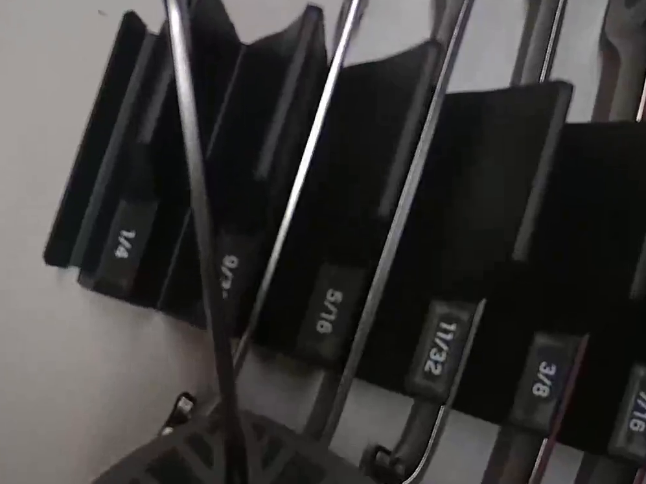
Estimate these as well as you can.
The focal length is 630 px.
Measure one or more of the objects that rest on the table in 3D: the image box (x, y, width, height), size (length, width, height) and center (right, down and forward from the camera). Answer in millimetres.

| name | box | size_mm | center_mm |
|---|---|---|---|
| black plastic wrench holder | [359, 82, 212, 322] | [55, 18, 29] | [23, 1, 117] |
| black plastic wrench holder | [257, 40, 186, 329] | [58, 16, 22] | [4, -7, 120] |

